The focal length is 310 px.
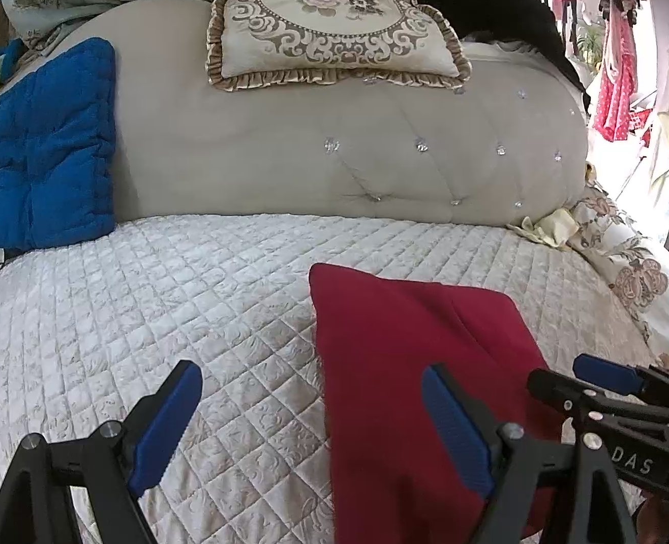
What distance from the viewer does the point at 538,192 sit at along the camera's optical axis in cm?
54.2

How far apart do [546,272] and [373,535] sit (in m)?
0.479

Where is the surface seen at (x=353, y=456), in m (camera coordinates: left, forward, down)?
(-0.013, 0.164, 0.111)

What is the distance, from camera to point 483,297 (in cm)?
27.9

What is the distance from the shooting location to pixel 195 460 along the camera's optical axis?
0.191 metres

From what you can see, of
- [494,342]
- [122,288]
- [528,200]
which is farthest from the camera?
[528,200]

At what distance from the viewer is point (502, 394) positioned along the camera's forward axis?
0.623 feet

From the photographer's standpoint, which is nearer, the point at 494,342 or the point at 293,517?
the point at 293,517

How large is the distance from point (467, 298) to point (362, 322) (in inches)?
4.29

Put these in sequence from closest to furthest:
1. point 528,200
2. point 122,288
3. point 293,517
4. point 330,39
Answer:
1. point 293,517
2. point 122,288
3. point 330,39
4. point 528,200

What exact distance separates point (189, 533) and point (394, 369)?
0.633ft

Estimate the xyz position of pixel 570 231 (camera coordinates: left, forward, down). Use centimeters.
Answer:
(-51.7, 53.1, -9.1)

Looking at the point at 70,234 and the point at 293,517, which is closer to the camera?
the point at 293,517

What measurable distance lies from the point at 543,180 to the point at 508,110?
164 mm

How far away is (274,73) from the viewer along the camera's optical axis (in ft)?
1.504

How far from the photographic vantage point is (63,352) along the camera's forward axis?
254 mm

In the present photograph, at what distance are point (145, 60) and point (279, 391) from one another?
632mm

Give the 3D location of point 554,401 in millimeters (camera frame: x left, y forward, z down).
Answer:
(-119, 124, 67)

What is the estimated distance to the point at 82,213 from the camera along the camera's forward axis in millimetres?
429

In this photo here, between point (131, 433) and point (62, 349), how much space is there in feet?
1.108

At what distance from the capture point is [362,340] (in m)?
0.230

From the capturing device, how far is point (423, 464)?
0.153m

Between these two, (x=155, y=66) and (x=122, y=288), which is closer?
(x=122, y=288)
